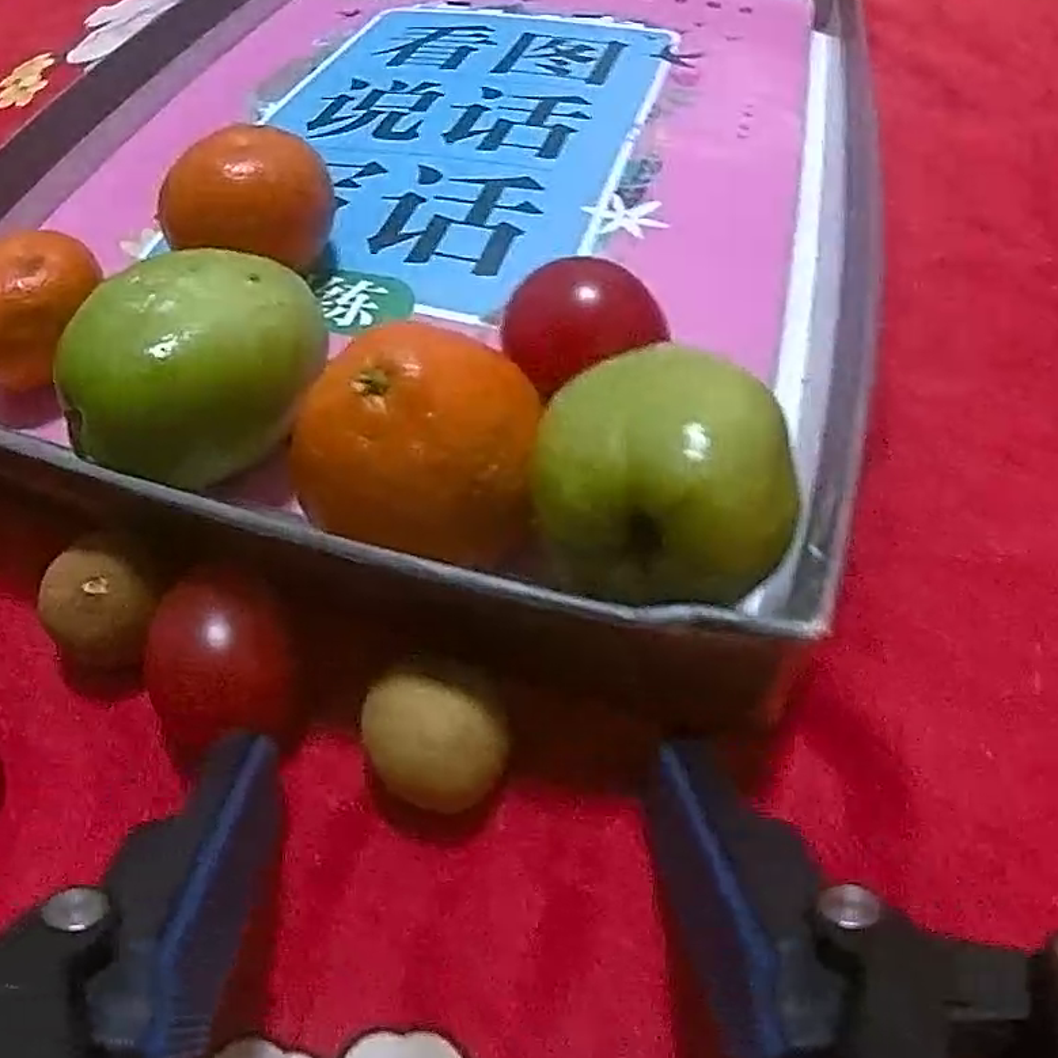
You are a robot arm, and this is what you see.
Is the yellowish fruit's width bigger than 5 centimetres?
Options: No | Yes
No
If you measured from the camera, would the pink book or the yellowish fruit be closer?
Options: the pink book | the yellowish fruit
the yellowish fruit
